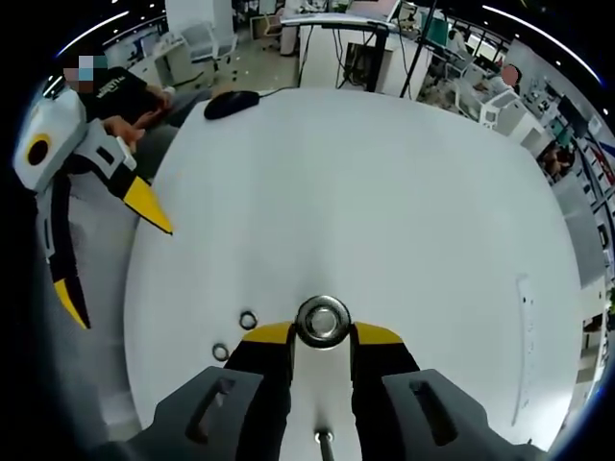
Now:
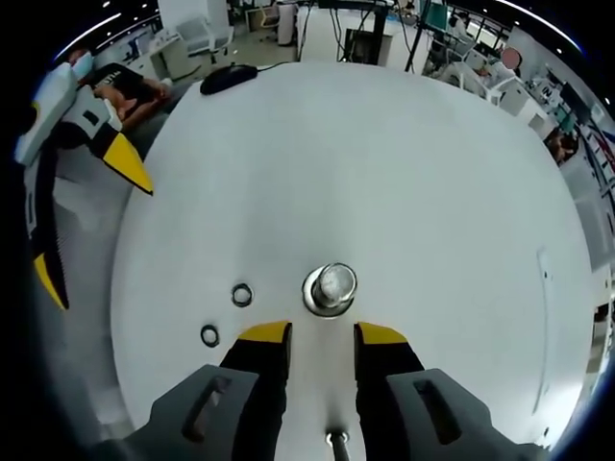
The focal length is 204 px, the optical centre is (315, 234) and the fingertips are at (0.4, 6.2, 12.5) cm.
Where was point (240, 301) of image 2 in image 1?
[247, 325]
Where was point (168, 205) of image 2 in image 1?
[179, 234]
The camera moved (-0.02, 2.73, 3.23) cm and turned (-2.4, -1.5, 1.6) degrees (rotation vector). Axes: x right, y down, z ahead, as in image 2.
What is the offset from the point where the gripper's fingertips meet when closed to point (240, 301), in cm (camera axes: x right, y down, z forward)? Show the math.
In image 1: (247, 325)
Lens distortion: too large to triangulate
Depth ≈ 14.5 cm
Right of the camera ≈ -5.8 cm
Down from the camera ≈ 5.2 cm
From the fingertips = (right, down, depth) - fingertips = (-5.8, 5.2, 14.5) - (0.4, 6.2, 12.5) = (-6.2, -1.0, 2.0) cm
Between the fingers? no
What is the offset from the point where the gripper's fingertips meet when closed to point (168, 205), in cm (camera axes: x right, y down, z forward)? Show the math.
In image 1: (179, 234)
Lens distortion: too large to triangulate
Depth ≈ 17.7 cm
Right of the camera ≈ -15.8 cm
Down from the camera ≈ -3.2 cm
From the fingertips = (right, down, depth) - fingertips = (-15.8, -3.2, 17.7) - (0.4, 6.2, 12.5) = (-16.2, -9.4, 5.2) cm
Between the fingers? no
